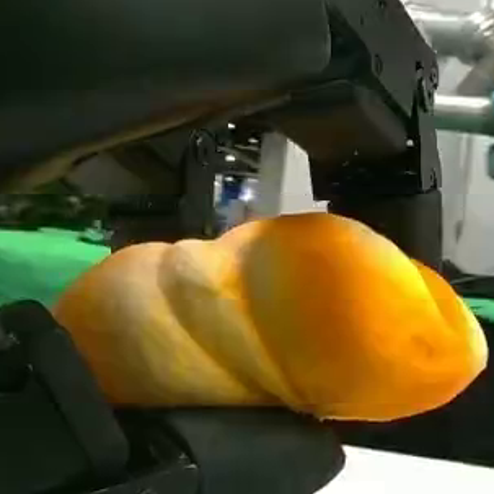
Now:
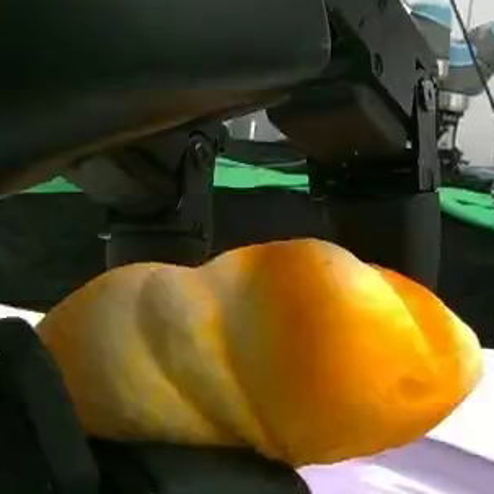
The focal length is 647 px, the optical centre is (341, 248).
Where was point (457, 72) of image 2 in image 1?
out of view
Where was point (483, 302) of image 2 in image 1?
out of view
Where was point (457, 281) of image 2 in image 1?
out of view
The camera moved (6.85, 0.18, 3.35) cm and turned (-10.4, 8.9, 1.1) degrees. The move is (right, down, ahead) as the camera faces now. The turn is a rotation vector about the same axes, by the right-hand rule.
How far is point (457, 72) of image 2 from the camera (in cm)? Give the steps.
In image 1: out of view, so can't triangulate
Depth ≈ 124.7 cm
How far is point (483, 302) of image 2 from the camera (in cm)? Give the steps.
In image 1: out of view, so can't triangulate
Depth ≈ 79.0 cm
